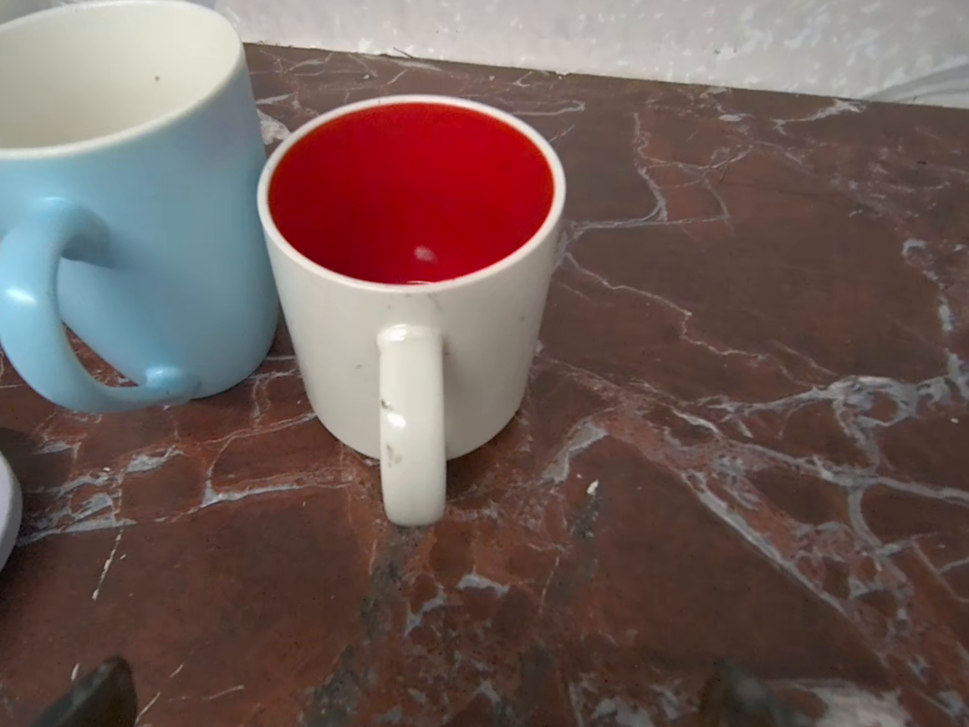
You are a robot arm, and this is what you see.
Question: If the light blue mug at x=89, y=115 were pulled directly toward the white mug at x=411, y=192, would it move to the left or right in the image?
Answer: right

Question: Is pulling the light blue mug at x=89, y=115 to the left in the photo a way to move it away from the white mug at x=411, y=192?
Answer: yes

